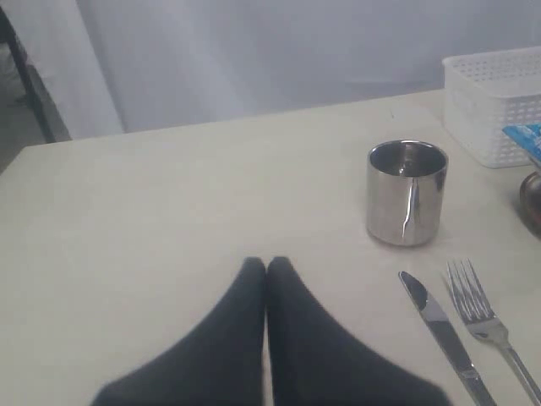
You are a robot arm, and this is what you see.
Q: Actual length of the steel cup, please. Reply in plain English.
A: close to 9.5 centimetres
Q: Depth to the steel cup, please. Reply in plain English.
A: The camera is 33.7 centimetres from the steel cup.
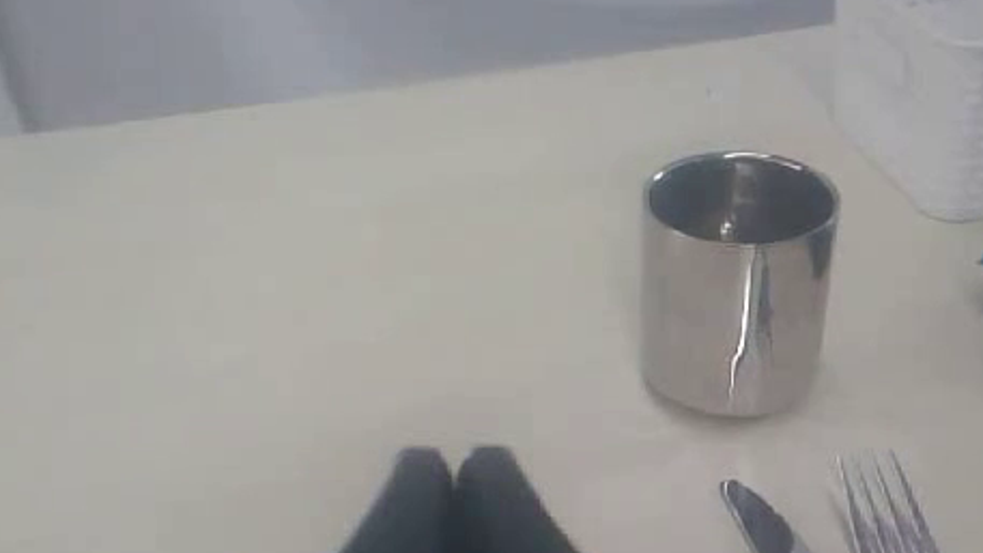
Q: Actual length of the cup, please. Reply in plain English.
A: close to 9.5 centimetres
Q: Depth to the cup, please. Reply in plain English.
A: The camera is 34.2 centimetres from the cup.
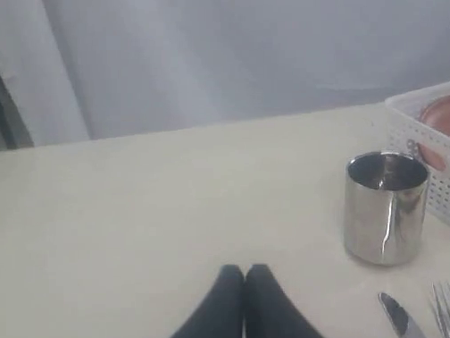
Q: Depth to the cup, please. Reply in plain English.
A: The camera is 34.1 centimetres from the cup.
